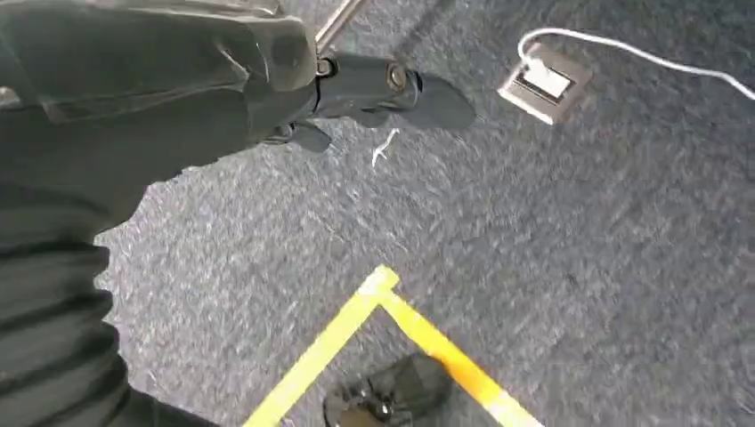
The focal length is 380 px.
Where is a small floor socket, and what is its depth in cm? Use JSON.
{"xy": [554, 91], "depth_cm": 34.2}
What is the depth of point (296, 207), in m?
0.40
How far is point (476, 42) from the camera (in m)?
0.36
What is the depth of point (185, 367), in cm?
42.2
